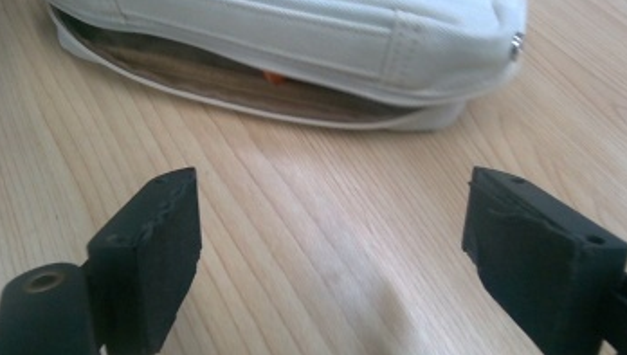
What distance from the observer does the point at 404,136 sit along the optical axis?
17.6 centimetres

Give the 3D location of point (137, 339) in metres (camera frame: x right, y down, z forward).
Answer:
(-0.031, 0.029, 0.069)

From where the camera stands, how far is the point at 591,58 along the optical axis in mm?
202

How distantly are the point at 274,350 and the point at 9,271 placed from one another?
104 millimetres

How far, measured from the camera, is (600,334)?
0.072m

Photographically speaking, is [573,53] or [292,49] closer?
[292,49]

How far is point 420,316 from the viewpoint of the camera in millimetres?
141

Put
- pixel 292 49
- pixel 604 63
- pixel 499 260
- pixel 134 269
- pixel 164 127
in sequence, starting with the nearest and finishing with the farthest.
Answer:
1. pixel 134 269
2. pixel 499 260
3. pixel 292 49
4. pixel 164 127
5. pixel 604 63

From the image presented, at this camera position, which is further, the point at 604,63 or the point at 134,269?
the point at 604,63

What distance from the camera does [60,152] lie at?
166mm

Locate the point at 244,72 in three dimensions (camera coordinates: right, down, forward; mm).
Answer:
(-32, -49, 180)

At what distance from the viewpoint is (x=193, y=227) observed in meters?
0.091

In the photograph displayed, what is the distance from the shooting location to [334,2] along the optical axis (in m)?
0.133

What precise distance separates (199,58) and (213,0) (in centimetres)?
4.8

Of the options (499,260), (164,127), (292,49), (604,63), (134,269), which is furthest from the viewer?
(604,63)

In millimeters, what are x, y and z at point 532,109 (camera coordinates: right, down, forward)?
(102, -32, 186)

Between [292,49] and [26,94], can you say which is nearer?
[292,49]

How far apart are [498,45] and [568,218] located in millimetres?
85

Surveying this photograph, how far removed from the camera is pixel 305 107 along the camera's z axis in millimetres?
171

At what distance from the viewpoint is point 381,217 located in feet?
0.517

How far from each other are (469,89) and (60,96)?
18.2 cm

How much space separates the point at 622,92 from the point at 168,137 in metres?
0.216
